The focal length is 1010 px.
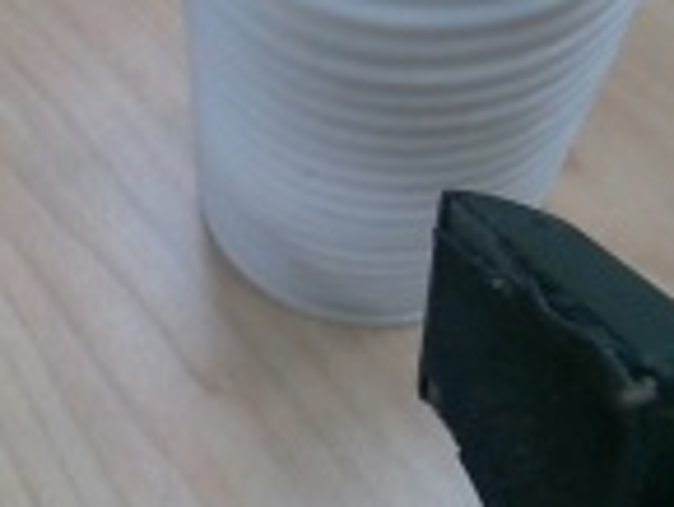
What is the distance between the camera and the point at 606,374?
0.257ft

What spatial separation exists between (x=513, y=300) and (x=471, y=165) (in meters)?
0.083

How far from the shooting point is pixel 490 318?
0.093 metres

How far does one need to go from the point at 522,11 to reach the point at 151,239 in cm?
11.1

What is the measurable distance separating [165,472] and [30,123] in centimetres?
9.3

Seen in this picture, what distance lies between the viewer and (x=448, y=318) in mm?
100

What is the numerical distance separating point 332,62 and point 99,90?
11.4cm

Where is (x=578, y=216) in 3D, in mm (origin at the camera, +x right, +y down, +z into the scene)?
(50, -8, 235)

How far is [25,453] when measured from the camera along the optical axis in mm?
199

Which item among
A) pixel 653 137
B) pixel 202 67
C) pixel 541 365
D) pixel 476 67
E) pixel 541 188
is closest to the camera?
pixel 541 365

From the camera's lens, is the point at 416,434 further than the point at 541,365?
Yes

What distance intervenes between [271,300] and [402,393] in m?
0.032

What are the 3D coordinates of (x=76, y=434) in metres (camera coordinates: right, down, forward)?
(-0.053, 0.037, 0.202)

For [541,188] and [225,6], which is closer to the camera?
[225,6]

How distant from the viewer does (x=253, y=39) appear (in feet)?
0.488

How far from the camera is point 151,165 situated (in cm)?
23.3

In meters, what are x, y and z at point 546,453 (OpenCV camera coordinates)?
(0.016, 0.016, 0.086)

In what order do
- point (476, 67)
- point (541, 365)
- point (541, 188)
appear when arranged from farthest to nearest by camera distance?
point (541, 188)
point (476, 67)
point (541, 365)

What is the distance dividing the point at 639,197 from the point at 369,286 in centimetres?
7.0

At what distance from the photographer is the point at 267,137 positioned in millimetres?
169

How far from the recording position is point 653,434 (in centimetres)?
7.6

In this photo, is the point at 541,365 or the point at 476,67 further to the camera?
the point at 476,67

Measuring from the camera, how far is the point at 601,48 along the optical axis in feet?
0.531
